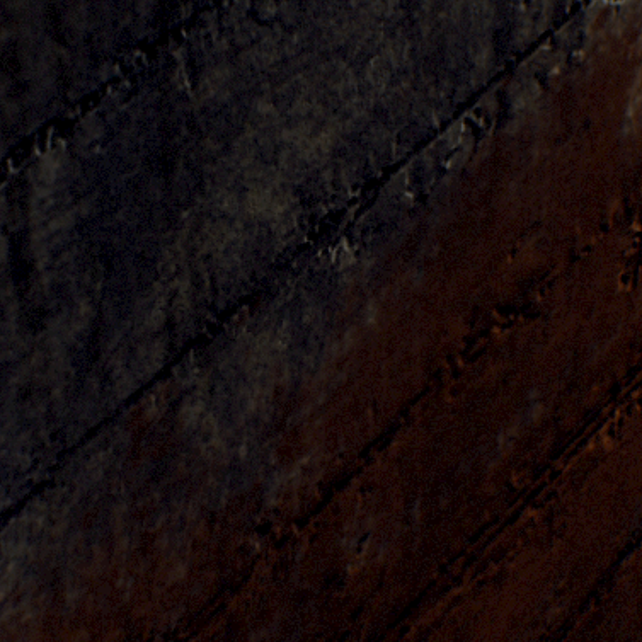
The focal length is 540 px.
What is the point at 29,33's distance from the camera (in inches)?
17.9

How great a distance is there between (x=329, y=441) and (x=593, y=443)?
46cm

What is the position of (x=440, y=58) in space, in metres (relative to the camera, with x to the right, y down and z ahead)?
(0.14, -0.31, 0.65)

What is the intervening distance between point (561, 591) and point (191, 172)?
2.90 ft

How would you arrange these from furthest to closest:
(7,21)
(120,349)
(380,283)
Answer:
(380,283) → (120,349) → (7,21)

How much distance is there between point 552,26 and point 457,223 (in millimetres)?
278

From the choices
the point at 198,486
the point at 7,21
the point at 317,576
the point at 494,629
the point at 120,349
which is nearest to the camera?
the point at 7,21

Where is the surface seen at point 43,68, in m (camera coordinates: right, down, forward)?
(-0.26, -0.24, 0.47)

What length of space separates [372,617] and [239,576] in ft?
0.73

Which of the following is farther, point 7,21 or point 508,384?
point 508,384

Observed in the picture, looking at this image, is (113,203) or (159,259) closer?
(113,203)

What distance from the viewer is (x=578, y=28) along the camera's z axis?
0.73 metres

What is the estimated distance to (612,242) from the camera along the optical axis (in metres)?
0.84

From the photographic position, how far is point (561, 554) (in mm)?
953

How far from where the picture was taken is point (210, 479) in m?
0.65

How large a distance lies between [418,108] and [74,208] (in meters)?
0.41

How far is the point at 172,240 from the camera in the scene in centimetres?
56

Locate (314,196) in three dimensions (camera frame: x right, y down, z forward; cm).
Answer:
(-1, -14, 62)

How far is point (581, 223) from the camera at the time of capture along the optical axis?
2.65 ft

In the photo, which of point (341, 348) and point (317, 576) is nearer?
point (341, 348)

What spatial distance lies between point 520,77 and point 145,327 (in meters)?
0.56

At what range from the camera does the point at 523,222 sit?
0.76 m

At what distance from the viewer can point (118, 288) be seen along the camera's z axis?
55cm
